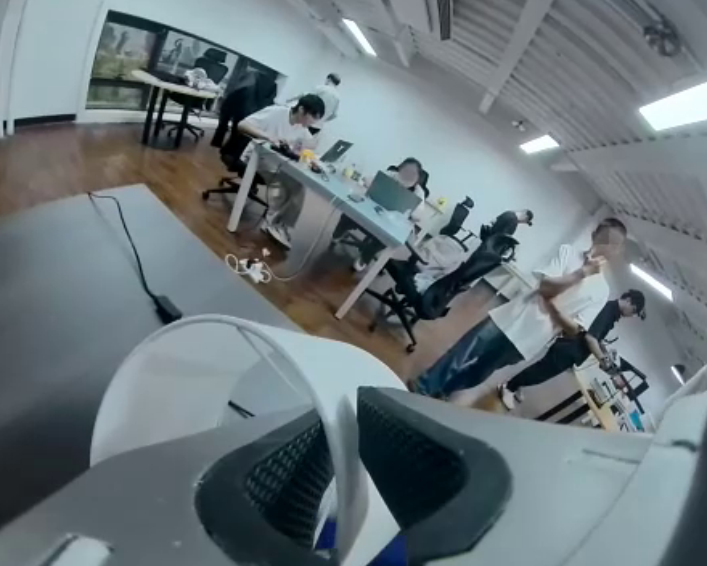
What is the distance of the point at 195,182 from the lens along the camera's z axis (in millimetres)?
1971

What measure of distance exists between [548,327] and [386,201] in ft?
4.15

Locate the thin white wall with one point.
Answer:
(338, 449)

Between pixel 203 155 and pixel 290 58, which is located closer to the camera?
pixel 203 155

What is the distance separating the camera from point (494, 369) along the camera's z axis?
1.37 m

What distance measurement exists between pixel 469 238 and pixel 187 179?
4.43m

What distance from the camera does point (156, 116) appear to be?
218.7cm

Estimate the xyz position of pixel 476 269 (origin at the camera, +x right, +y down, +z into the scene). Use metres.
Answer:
(0.793, -0.081, 1.488)

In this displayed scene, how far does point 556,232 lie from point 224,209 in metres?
5.30

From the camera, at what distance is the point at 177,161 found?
2.04 m

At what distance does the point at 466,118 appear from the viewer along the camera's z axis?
139.56 inches

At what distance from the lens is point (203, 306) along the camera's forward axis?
43.7 cm

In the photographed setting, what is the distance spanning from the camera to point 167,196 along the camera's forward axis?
1.64m

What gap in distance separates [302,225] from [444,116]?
3407 millimetres

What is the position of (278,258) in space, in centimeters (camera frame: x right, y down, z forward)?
(-59.5, -19.7, 187.4)

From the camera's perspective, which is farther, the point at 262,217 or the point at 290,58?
the point at 290,58

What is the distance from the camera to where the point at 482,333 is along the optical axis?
132.5 cm

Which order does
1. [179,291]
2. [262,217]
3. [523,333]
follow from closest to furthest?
[179,291] < [523,333] < [262,217]
